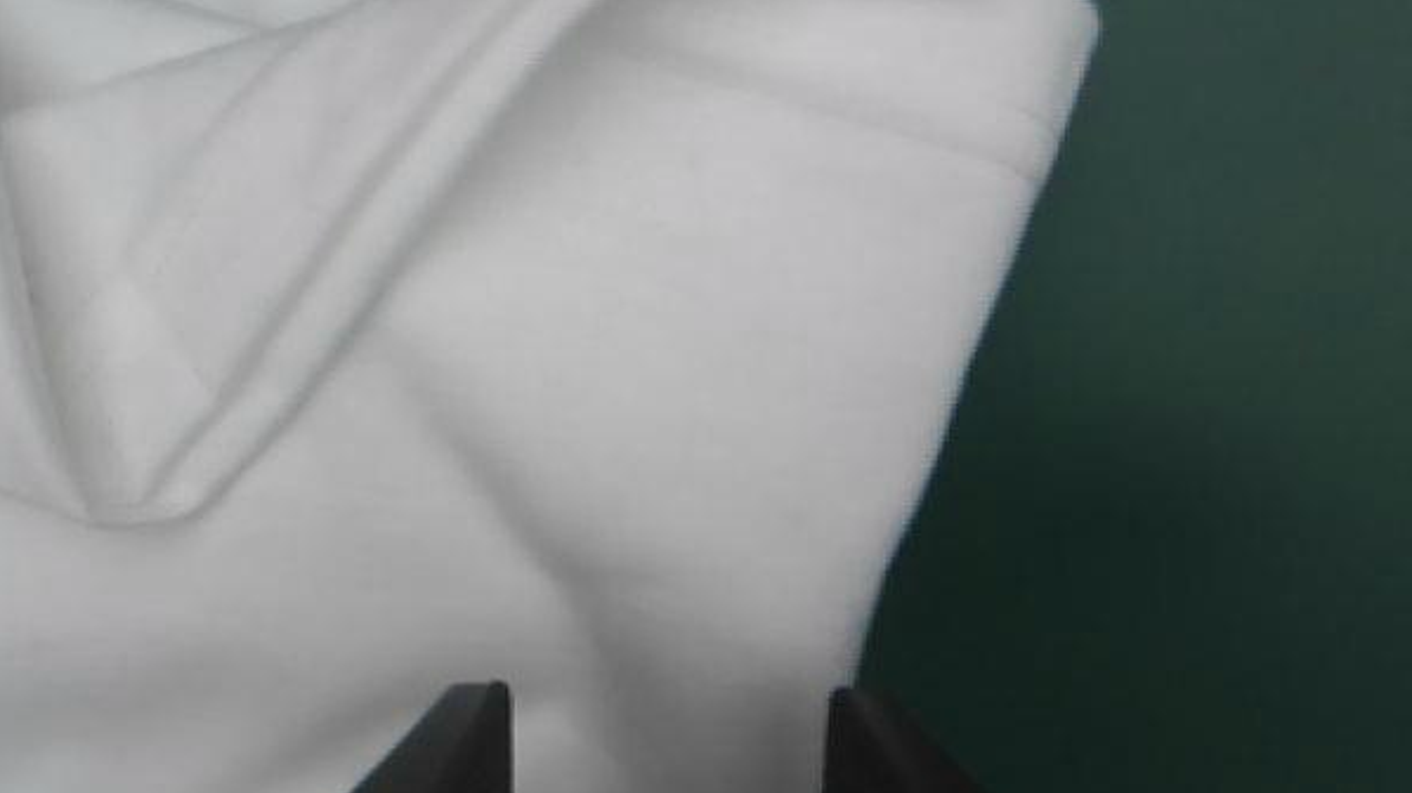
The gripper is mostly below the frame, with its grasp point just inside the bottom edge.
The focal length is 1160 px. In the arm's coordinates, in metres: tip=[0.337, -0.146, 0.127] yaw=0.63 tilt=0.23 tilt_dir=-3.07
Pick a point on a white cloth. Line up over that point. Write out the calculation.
White cloth: at (492, 378)
Where the gripper would land: (723, 622)
Offset right in the picture ≈ -0.036 m
Offset up in the picture ≈ 0.032 m
Picture right, in the arm's axes = (cos(yaw), sin(yaw)) = (cos(0.63), sin(0.63)) = (0.808, 0.589)
Picture up, in the arm's axes = (-sin(yaw), cos(yaw)) = (-0.589, 0.808)
Move = offset right * picture right + offset up * picture up = -0.036 * (0.808, 0.589) + 0.032 * (-0.589, 0.808) = (-0.048, 0.005) m
New position = tip + move = (0.337, -0.146) + (-0.048, 0.005) = (0.289, -0.141) m
Distance to move = sqrt((-0.048)^2 + 0.005^2) = 0.048 m
Already lined up (within 0.02 m)? 0.048 >= 0.02, so no
